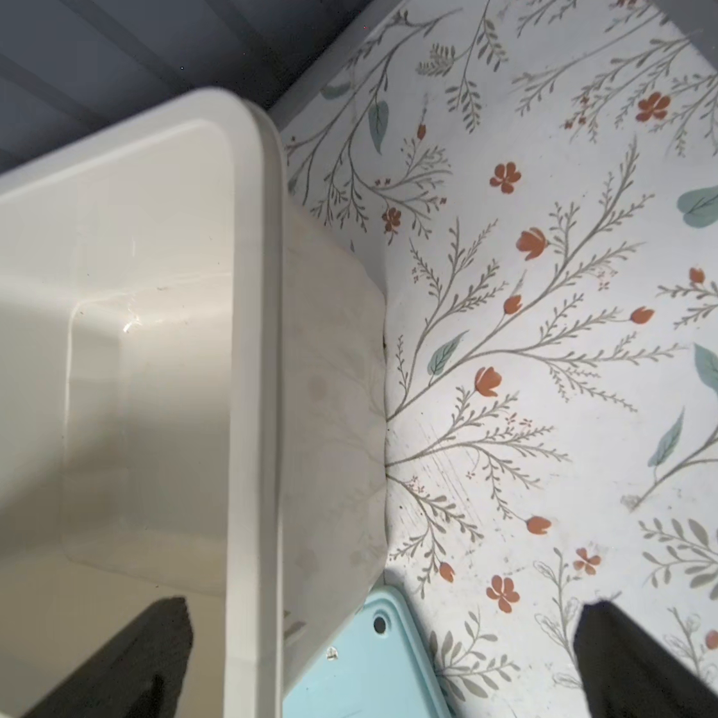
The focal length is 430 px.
> Need to align with the storage box located at (255, 333): what's my horizontal and vertical correction?
left 40 mm, then up 41 mm
